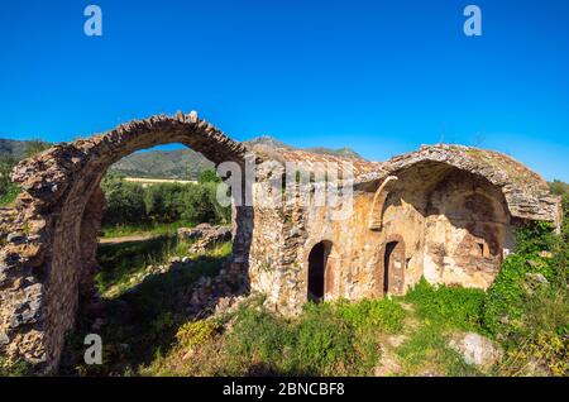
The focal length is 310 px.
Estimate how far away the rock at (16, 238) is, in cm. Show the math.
Endpoints: (6, 237), (25, 238)
Actual size ≈ 29.8 cm
Size in the image = √((25 − 6)² + (238 − 237)²) = 19 px
Distance from the camera = focal length × actual size ÷ size in the image = 310 × 29.8 ÷ 19 = 486.2 cm
